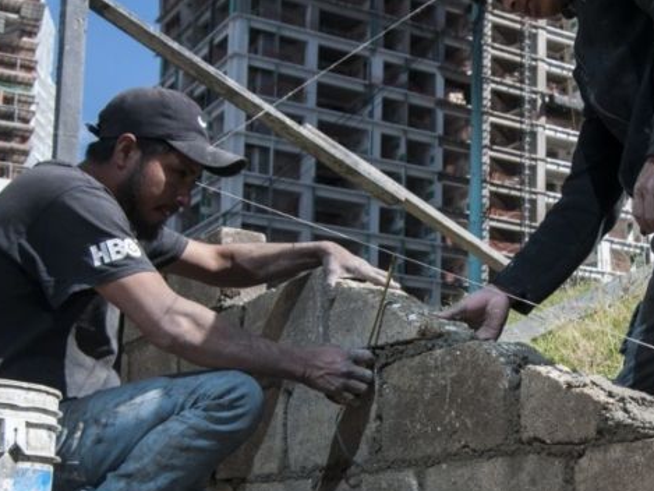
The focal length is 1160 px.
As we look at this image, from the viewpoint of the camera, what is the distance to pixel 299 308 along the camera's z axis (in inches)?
148

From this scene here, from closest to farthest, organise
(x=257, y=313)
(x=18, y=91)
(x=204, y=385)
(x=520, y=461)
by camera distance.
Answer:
(x=520, y=461) → (x=204, y=385) → (x=257, y=313) → (x=18, y=91)

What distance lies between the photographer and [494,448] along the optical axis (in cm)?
275

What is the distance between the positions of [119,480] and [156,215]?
877mm

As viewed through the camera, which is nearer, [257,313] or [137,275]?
[137,275]

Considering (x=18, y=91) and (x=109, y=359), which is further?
(x=18, y=91)

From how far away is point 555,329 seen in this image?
6.64 metres

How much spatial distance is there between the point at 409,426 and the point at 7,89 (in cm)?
6892

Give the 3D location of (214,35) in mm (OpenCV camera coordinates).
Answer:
(-4941, -9220, 51421)

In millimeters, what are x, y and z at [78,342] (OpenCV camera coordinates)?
(-735, 288, 3510)

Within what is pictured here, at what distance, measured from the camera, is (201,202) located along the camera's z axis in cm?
4320

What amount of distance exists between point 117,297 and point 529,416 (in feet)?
3.54

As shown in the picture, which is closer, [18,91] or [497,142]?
[497,142]

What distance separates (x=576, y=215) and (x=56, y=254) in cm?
140

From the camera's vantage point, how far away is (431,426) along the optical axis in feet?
9.77

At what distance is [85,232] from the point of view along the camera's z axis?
9.90ft

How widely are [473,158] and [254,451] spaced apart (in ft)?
35.8

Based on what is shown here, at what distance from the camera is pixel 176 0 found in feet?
190

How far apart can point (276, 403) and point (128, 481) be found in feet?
2.62

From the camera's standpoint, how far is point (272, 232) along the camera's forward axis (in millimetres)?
46917

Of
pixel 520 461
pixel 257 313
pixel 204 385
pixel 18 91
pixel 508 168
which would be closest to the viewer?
pixel 520 461

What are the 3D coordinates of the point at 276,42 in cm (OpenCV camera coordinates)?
(-218, -885, 5089)

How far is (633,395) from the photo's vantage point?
2.48 meters
